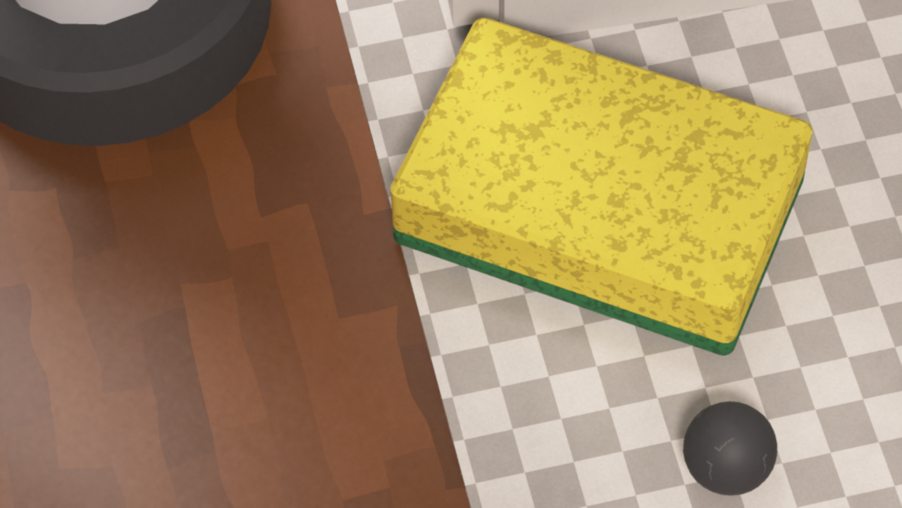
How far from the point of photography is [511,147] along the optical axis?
74.5cm

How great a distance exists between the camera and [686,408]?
73.2 centimetres

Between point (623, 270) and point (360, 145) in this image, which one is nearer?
point (623, 270)

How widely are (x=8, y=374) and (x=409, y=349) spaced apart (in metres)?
0.113

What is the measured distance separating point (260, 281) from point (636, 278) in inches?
4.37

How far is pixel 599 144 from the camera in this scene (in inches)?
29.35

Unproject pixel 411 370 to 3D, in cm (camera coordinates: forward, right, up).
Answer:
(74.2, -1.1, -3.3)

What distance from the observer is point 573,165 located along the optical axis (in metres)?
0.742

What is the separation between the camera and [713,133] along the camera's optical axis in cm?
74.7

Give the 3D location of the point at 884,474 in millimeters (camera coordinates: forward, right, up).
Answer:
(720, 118, -60)

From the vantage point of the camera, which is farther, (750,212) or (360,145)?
(360,145)

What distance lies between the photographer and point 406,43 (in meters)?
0.800

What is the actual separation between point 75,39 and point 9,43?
0.019 meters

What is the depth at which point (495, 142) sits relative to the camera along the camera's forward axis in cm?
74.6

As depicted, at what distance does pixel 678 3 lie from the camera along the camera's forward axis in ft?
2.618

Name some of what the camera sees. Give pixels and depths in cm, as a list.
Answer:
- ball [730, 448]: 69.8 cm

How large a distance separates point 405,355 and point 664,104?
4.04 inches
